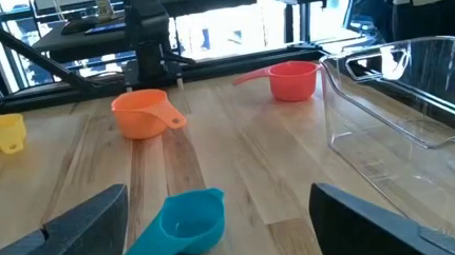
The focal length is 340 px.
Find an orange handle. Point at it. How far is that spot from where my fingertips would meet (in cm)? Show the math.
Where the fingertips would meet: pixel (223, 197), depth ≈ 10.9 cm
Orange handle: pixel (160, 111), depth ≈ 48.6 cm
Forward = object depth - fingertip depth = 48.6 - 10.9 = 37.7 cm
Right of the fingertips ≈ -5.1 cm
Down from the fingertips ≈ -5.8 cm
Total distance = √(forward² + right² + down²) = √(37.7² + (-5.1)² + (-5.8)²) = 38.5 cm
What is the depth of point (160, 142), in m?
0.51
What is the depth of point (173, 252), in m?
0.27
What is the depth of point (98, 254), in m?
0.08
